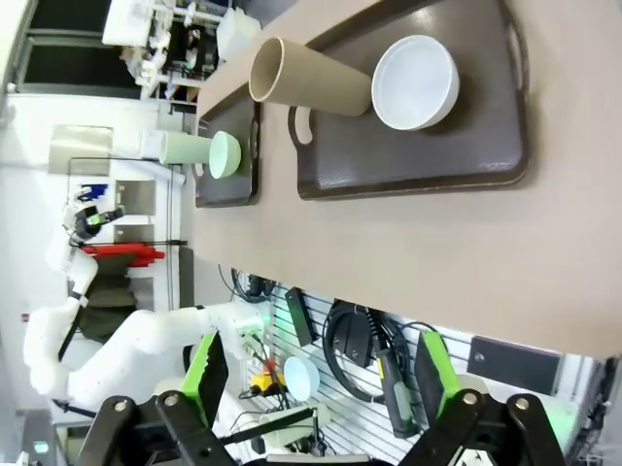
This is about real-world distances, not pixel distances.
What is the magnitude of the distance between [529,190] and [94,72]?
4260mm

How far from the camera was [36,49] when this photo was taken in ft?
8.481

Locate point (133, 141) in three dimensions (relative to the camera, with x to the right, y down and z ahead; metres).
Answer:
(-2.070, -1.153, 3.626)

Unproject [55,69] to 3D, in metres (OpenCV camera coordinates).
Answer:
(-2.821, -1.886, 2.811)

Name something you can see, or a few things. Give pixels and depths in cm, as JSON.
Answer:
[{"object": "tan cup", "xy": [311, 80], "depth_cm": 40.1}]

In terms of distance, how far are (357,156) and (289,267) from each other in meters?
0.264

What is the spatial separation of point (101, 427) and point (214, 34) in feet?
10.907

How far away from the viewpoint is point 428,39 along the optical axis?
0.330 m

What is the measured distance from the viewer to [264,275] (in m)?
0.748

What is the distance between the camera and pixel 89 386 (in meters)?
0.707

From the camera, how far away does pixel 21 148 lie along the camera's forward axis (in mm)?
2850

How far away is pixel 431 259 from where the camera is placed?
0.415 meters

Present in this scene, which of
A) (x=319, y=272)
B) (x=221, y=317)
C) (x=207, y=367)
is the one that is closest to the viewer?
(x=207, y=367)

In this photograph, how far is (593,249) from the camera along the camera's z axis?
0.256 meters

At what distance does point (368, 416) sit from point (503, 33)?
2.420ft

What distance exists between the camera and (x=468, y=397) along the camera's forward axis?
91 millimetres

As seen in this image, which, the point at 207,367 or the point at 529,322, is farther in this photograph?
the point at 529,322

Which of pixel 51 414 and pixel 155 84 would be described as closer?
pixel 155 84
